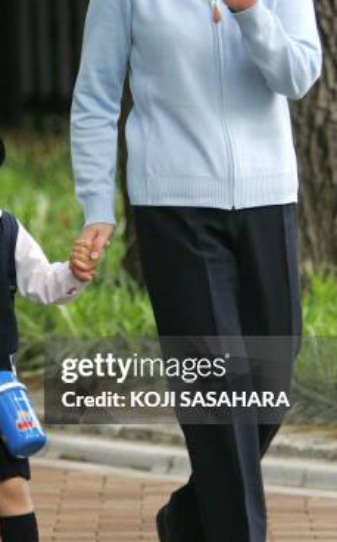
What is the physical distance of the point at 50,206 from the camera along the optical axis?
26180 millimetres

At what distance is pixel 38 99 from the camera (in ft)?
134

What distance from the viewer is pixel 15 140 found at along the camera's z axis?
121 feet

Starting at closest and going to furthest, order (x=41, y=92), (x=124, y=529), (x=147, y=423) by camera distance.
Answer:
1. (x=124, y=529)
2. (x=147, y=423)
3. (x=41, y=92)

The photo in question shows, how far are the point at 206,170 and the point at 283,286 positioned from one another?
402 mm

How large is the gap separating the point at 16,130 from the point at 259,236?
1131 inches

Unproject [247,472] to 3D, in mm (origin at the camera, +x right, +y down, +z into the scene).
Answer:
(199, 502, 10960)

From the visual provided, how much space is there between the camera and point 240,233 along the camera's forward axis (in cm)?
1100

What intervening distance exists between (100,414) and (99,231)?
6386 millimetres

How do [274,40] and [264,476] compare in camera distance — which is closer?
[274,40]

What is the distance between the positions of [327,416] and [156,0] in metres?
6.00

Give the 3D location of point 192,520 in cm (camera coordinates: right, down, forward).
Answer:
(6, 65, 1150)

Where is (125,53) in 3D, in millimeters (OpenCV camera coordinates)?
(-109, -556, 11214)

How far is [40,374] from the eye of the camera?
19111 mm

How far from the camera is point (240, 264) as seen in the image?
36.4ft

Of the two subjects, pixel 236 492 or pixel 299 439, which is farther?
pixel 299 439

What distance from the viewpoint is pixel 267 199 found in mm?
10978

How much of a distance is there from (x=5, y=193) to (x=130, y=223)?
748cm

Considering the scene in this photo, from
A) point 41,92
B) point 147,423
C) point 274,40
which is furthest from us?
point 41,92

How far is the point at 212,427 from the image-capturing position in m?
10.9

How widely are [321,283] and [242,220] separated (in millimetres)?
7975

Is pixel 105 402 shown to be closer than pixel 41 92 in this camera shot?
Yes

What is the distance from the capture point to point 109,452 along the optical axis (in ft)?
55.0
